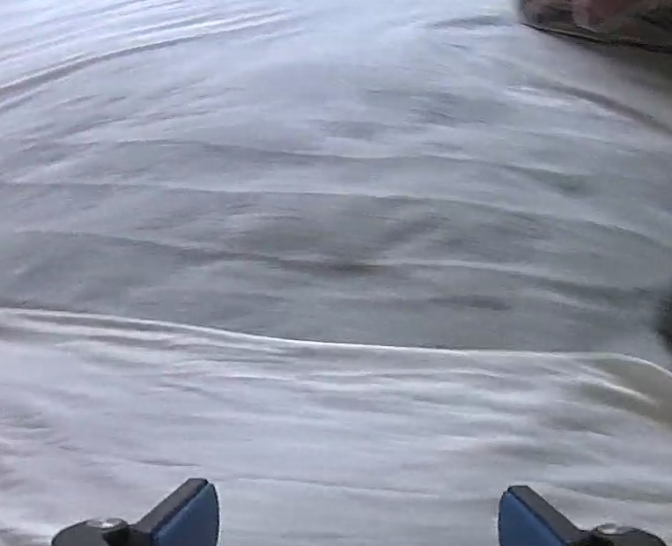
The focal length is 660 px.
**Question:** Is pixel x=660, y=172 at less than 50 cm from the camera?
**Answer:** yes

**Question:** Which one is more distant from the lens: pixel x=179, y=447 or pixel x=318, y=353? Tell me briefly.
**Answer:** Of the two, pixel x=179, y=447 and pixel x=318, y=353, the farther is pixel x=318, y=353.

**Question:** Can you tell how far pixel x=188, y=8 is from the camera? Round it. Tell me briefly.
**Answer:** Pixel x=188, y=8 lies at roughly 81 cm from the camera.

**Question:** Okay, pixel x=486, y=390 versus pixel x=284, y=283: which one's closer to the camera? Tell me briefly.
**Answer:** Of pixel x=486, y=390 and pixel x=284, y=283, the camera is closer to pixel x=486, y=390.

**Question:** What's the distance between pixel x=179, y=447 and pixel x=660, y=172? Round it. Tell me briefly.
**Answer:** In the real scene, pixel x=179, y=447 and pixel x=660, y=172 are separated by 33 cm, point to point.

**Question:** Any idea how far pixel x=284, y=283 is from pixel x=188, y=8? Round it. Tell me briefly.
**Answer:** Between pixel x=284, y=283 and pixel x=188, y=8, the distance is 66 cm.

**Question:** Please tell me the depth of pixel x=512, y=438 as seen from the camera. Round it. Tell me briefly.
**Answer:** Pixel x=512, y=438 has a depth from the camera of 21 cm.

